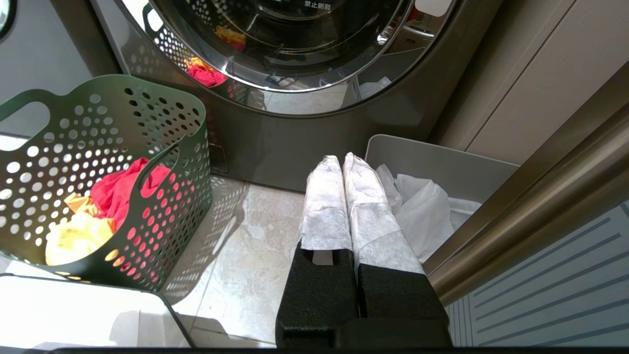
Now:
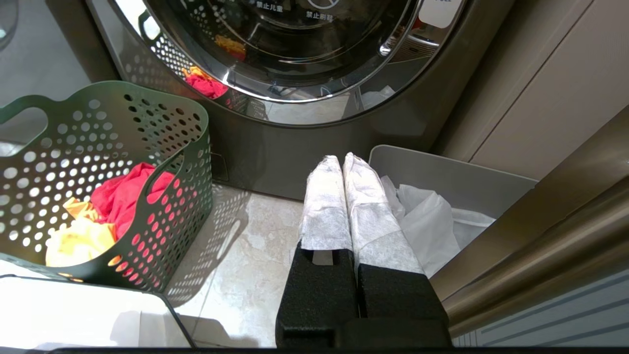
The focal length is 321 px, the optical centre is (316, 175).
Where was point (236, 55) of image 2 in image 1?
[235, 45]
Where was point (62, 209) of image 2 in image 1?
[63, 203]
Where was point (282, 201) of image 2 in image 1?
[281, 192]
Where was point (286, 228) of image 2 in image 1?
[285, 219]
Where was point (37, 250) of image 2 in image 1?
[37, 243]
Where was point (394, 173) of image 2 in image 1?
[391, 162]
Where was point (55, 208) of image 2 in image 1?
[56, 203]
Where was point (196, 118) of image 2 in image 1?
[195, 112]
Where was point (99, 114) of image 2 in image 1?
[100, 108]
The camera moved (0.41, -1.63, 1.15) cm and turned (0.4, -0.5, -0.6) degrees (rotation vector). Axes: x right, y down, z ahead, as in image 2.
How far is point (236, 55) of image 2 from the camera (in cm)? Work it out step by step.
Same point in image 1: (235, 45)
Lens distortion: small
With the camera's turn undone = (235, 45) rotated by (-0.4, 0.5, 0.6) degrees = (240, 47)
Parallax in y = 47 − 55 = -8 px, too small to triangulate
Depth ≈ 54.7 cm
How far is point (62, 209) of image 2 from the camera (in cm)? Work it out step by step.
Same point in image 1: (63, 203)
Lens distortion: small
With the camera's turn undone = (63, 203) rotated by (-0.4, 0.5, 0.6) degrees = (67, 202)
Parallax in y = 202 − 209 = -7 px, too small to triangulate
Depth ≈ 64.1 cm
